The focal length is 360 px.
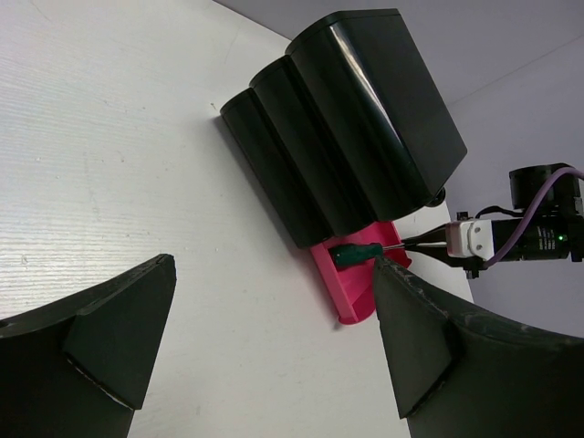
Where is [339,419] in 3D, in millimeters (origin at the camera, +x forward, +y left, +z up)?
(420, -65, -232)

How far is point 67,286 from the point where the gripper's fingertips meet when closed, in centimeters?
21.2

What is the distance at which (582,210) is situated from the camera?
1.422 ft

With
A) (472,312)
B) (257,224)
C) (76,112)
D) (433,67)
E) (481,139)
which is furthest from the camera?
(481,139)

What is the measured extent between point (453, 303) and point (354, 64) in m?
0.265

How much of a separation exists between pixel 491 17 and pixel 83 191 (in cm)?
68.4

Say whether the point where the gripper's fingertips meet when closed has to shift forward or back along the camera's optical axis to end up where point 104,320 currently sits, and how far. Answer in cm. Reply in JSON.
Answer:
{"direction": "back", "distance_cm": 5.7}

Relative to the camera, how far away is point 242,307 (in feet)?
1.235

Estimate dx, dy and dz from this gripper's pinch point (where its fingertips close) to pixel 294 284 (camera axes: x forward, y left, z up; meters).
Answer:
(0.283, -0.016, -0.057)

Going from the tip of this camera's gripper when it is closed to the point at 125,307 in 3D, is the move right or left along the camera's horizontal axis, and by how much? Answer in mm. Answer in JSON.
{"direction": "left", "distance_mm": 42}

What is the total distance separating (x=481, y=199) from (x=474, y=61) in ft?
0.967

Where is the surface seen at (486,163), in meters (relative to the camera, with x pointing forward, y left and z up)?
(0.802, -0.455, 0.133)

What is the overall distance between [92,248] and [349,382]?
336 mm

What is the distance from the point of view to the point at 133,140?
0.348 meters

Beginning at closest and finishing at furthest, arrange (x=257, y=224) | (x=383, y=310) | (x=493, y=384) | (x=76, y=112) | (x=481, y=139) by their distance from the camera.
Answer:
1. (x=493, y=384)
2. (x=383, y=310)
3. (x=76, y=112)
4. (x=257, y=224)
5. (x=481, y=139)

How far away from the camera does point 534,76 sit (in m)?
0.740

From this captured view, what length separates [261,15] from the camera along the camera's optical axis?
1.718ft

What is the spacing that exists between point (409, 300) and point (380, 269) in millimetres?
34

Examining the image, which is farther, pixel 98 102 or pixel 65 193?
pixel 98 102

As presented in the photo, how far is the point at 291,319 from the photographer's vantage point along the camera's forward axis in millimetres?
415

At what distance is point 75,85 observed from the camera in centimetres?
32.6

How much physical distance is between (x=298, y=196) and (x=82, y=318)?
326 millimetres

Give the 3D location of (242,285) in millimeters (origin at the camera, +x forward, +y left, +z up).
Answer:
(384, 46, -67)

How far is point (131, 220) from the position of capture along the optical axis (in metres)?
0.326

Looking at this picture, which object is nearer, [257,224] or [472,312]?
[472,312]

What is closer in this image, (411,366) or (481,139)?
(411,366)

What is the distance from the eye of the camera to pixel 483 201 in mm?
804
